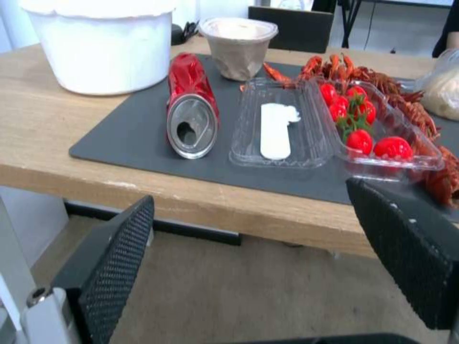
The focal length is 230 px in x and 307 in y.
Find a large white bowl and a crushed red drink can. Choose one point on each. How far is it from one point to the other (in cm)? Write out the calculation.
Large white bowl: pixel (105, 47), depth ~ 32.8 cm
Crushed red drink can: pixel (191, 127), depth ~ 24.7 cm
Offset across the image ~ 16.6 cm
Depth offset = 32.8 - 24.7 = 8.1 cm
Distance = sqrt(offset across the image**2 + depth offset**2) = sqrt(16.6**2 + 8.1**2) = 18.5 cm
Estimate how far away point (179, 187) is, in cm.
22.8
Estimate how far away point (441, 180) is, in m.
0.216
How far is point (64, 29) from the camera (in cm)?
31.1
